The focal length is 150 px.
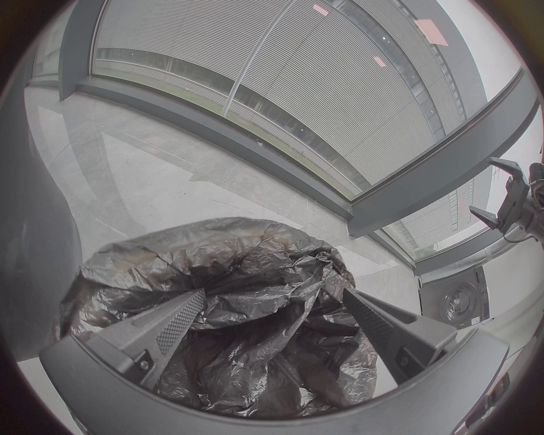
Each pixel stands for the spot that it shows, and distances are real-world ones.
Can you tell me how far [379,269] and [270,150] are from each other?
778 mm

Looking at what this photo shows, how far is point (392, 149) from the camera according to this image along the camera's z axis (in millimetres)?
418

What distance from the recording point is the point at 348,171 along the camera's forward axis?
0.539 meters

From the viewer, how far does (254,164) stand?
472 mm

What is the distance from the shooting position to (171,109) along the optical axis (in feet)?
1.080

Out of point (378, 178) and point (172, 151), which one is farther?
point (378, 178)

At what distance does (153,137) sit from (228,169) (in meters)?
0.244

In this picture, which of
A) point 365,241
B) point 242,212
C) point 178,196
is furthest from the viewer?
point 365,241

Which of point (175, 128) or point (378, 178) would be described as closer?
point (175, 128)

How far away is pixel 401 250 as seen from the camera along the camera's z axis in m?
0.922

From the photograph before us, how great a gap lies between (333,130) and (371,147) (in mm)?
162

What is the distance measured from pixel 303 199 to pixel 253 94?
0.395 metres

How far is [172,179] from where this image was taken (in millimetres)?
300

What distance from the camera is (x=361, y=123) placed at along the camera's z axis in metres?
0.382

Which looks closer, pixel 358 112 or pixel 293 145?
pixel 358 112

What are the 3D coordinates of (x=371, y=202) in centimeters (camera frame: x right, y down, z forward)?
(41.5, -6.6, 54.4)

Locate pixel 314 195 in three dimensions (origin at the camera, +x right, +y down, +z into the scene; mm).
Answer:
(164, -89, 557)

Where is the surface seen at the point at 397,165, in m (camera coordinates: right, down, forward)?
(0.502, -0.212, 0.457)

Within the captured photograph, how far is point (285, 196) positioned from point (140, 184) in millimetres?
413

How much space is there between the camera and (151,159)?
28.7 centimetres

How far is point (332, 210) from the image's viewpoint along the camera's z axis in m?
0.608

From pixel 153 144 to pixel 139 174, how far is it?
4.22 inches

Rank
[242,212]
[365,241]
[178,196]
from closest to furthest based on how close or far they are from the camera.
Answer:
[178,196] → [242,212] → [365,241]
